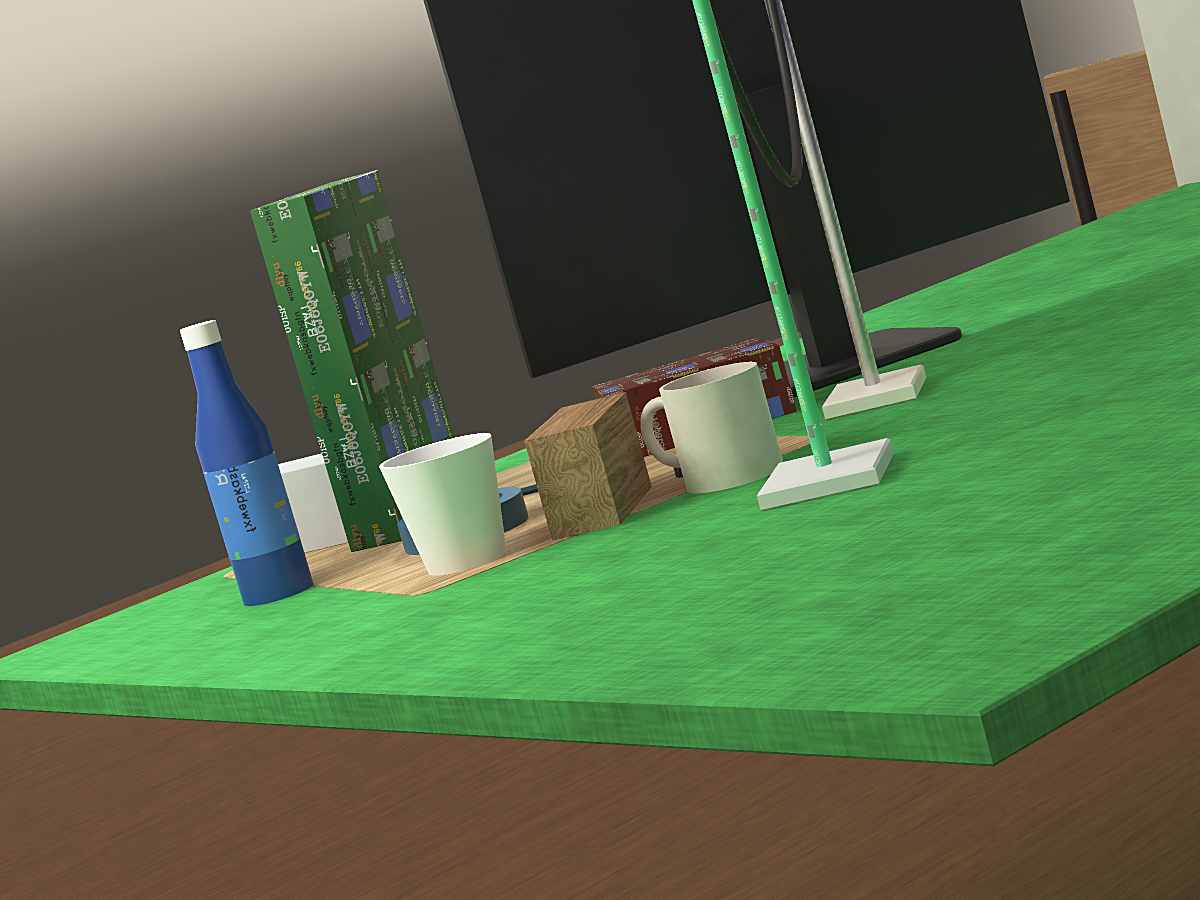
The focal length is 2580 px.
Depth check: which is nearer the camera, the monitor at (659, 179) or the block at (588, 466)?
The block.
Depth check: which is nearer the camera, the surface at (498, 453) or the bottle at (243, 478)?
The bottle at (243, 478).
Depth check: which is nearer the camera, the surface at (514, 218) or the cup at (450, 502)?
The cup at (450, 502).
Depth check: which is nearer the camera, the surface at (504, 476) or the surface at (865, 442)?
The surface at (865, 442).
